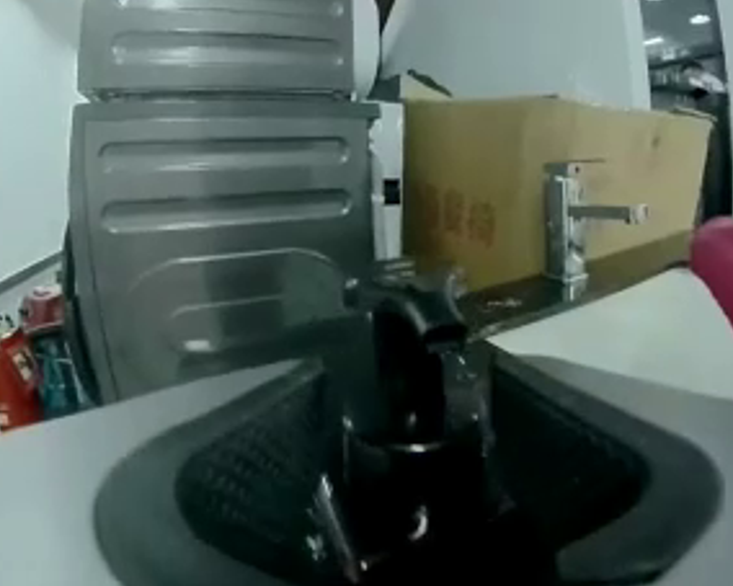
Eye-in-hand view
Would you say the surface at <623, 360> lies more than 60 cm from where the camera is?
No
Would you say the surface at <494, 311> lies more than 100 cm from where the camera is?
No
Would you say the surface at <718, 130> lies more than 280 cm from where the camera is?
No
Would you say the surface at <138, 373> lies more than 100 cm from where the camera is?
No
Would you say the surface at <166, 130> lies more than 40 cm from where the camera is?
Yes
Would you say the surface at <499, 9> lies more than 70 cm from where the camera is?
Yes
